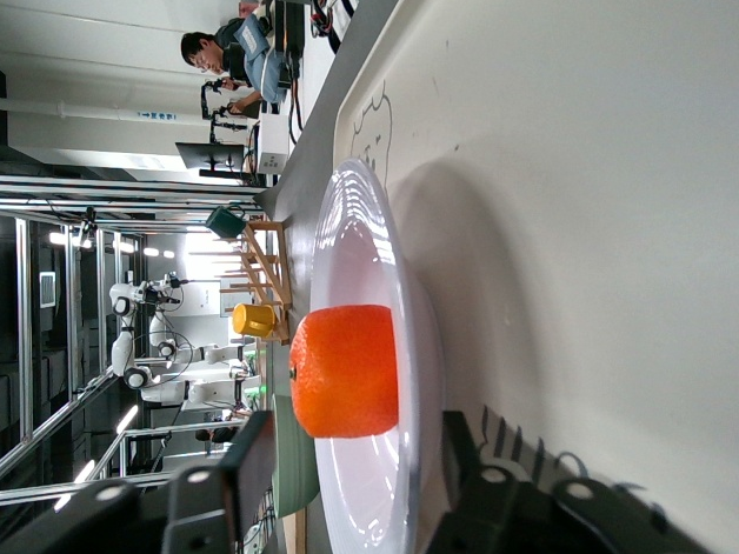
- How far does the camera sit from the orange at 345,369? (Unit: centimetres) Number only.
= 20.6
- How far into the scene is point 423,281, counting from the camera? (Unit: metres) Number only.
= 0.225
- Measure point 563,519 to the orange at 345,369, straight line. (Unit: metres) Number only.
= 0.120
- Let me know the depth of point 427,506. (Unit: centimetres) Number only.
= 20.5
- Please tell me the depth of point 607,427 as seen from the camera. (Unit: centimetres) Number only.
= 10.7
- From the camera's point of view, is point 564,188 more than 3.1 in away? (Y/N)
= Y
